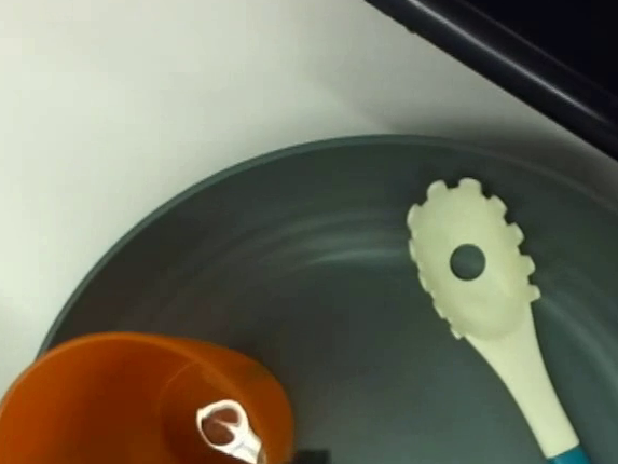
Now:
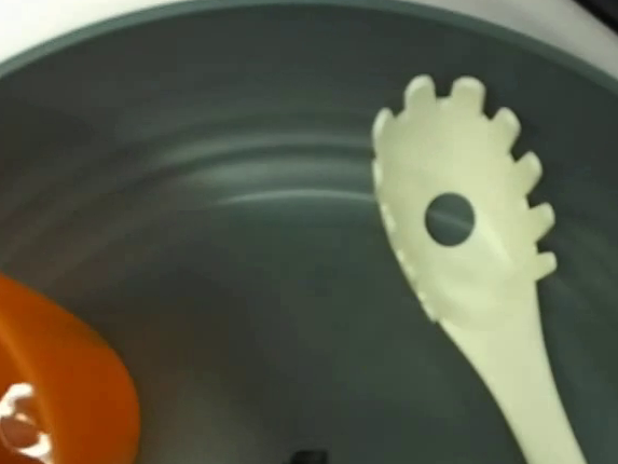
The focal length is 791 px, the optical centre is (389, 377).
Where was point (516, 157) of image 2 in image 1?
[508, 222]
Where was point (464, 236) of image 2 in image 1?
[478, 273]
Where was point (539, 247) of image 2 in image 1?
[529, 280]
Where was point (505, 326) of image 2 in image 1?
[509, 334]
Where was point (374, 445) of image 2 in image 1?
[427, 418]
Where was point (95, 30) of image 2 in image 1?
[224, 173]
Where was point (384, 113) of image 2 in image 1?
[414, 206]
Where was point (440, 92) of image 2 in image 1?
[451, 186]
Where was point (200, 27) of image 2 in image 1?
[290, 162]
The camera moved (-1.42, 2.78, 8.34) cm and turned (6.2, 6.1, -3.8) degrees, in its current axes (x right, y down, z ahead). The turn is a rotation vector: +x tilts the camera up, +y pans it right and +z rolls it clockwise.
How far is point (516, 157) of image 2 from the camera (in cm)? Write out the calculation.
In image 1: (508, 222)
Lens distortion: small
Corrected for the turn = (508, 222) rotated by (-6.2, -6.1, 3.8) degrees = (429, 316)
Parallax in y = 316 − 157 = 159 px
Pixels from centre = 316 − 377 = -61 px
Depth = (focal length × move down − pixels from centre × move ahead) / parallax = (791 × 2.78 − (-61) × 8.34) / 159 = (2198.98 − (-508.74)) / 159 = 2707.72 / 159 = 17.0 cm
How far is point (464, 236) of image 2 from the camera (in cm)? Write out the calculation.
In image 1: (478, 273)
Lens distortion: small
Corrected for the turn = (478, 273) rotated by (-6.2, -6.1, 3.8) degrees = (397, 363)
Parallax in y = 363 − 236 = 127 px
Pixels from centre = 363 − 377 = -14 px
Depth = (focal length × move down − pixels from centre × move ahead) / parallax = (791 × 2.78 − (-14) × 8.34) / 127 = (2198.98 − (-116.76)) / 127 = 2315.74 / 127 = 18.2 cm
